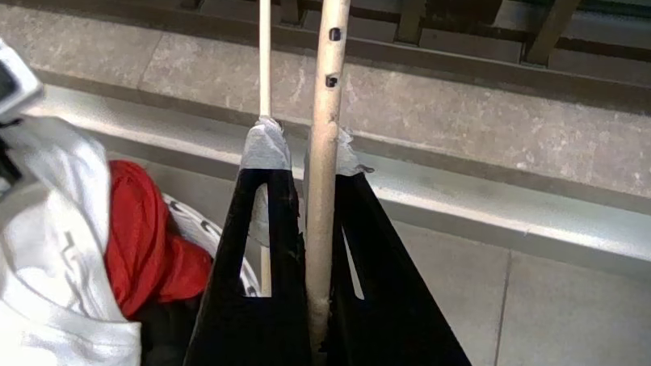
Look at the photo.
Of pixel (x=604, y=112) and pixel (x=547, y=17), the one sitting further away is pixel (x=604, y=112).
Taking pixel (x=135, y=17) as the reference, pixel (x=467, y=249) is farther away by 18.2cm.
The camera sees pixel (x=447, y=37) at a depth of 57.2cm.
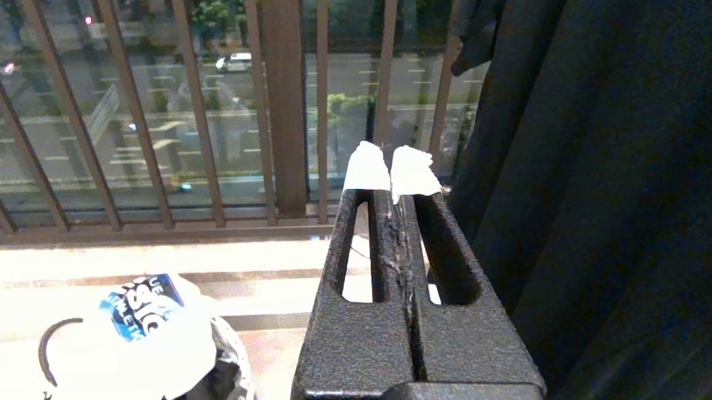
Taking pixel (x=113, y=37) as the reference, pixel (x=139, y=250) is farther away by 31.8cm.
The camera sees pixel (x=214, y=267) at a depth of 114.0cm.
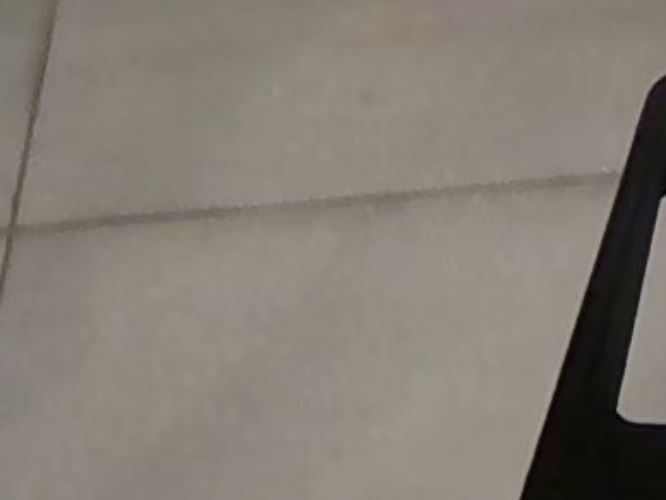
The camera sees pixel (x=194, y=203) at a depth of 86.1cm.
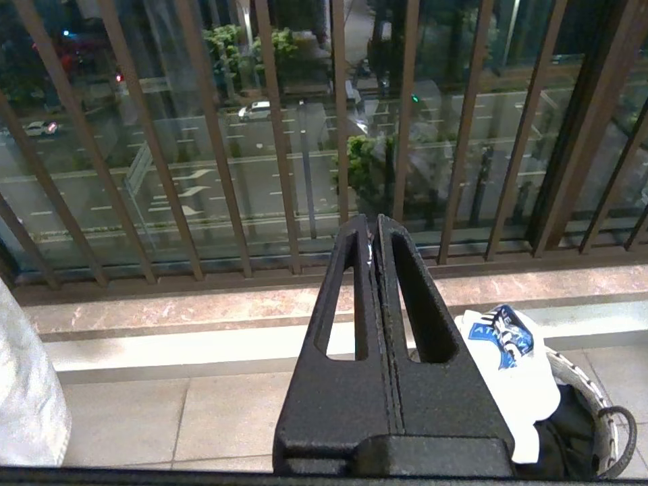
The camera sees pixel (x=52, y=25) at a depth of 74.7cm.
